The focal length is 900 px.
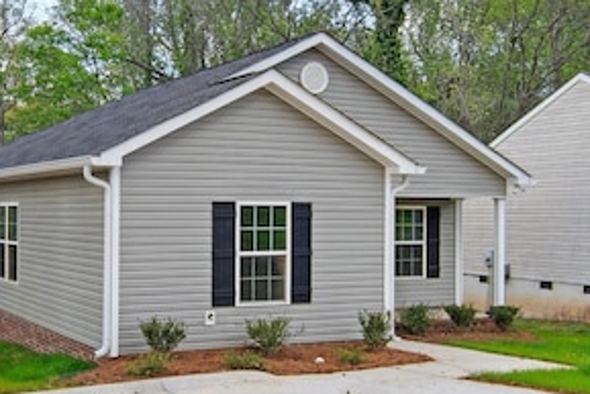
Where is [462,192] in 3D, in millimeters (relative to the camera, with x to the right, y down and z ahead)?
(2949, -66, 16427)

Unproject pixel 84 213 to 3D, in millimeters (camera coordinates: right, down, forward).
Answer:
(-2706, 209, 11353)

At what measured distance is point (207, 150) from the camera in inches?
453

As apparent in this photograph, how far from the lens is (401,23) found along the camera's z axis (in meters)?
26.9

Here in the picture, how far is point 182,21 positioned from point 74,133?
16.1m

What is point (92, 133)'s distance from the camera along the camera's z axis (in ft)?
43.4

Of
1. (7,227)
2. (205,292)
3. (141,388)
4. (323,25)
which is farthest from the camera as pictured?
(323,25)

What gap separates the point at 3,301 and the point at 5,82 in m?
15.6

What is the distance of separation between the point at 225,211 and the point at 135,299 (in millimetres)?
1659

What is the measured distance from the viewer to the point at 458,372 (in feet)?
35.4

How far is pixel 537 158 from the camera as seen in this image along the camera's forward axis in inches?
865

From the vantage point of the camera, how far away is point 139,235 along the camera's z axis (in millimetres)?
10921

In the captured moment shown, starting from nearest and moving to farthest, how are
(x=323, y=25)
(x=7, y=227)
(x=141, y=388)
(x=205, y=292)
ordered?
(x=141, y=388)
(x=205, y=292)
(x=7, y=227)
(x=323, y=25)

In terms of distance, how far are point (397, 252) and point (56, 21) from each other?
56.3ft

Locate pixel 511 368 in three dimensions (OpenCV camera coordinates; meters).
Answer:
(2.60, 2.09, 11.20)

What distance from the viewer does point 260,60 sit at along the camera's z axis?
14811 mm

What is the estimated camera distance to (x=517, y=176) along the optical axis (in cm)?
1673

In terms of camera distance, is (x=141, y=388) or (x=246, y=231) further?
(x=246, y=231)

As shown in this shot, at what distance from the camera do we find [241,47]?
29159mm

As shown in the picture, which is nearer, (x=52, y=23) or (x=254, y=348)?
(x=254, y=348)

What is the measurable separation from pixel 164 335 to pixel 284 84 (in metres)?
3.64

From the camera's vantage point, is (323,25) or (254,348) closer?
(254,348)

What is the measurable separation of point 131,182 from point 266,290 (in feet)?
8.00
